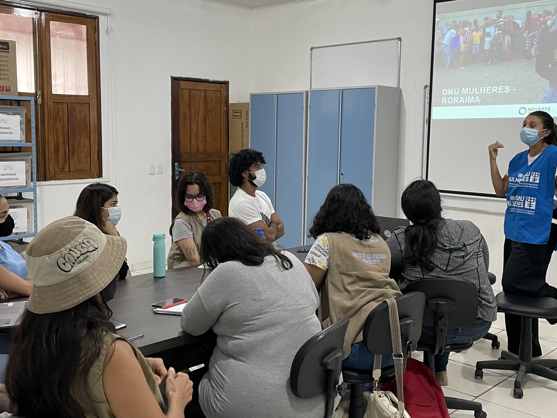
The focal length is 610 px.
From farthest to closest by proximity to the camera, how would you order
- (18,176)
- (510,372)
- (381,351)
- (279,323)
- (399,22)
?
(399,22)
(18,176)
(510,372)
(381,351)
(279,323)

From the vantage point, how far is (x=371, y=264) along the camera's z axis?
2.56 m

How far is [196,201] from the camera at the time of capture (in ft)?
11.6

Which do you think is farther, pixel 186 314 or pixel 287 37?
pixel 287 37

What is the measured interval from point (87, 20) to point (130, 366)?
5.16 meters

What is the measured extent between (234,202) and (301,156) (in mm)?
2398

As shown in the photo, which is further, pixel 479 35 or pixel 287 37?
pixel 287 37

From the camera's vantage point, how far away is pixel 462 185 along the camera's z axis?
5.61 meters

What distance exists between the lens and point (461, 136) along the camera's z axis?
18.3 feet

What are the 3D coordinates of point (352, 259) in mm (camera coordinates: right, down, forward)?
(309, 209, 2549)

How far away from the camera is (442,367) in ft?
11.4

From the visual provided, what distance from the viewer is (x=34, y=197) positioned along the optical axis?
5005 mm

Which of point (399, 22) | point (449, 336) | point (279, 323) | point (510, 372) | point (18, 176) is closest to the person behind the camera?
point (279, 323)

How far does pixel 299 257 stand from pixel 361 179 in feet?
7.95

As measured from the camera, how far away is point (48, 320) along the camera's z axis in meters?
1.42

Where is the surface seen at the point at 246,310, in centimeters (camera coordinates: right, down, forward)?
(-10, 33, 201)

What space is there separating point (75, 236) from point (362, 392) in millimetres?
1729

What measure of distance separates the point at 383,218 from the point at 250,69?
394cm

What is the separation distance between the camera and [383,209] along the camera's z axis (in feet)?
19.5

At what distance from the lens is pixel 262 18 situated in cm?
721

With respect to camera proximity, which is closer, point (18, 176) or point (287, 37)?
point (18, 176)

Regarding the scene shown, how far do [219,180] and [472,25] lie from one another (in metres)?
3.25

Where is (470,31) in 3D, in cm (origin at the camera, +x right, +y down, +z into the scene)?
(173, -160, 546)
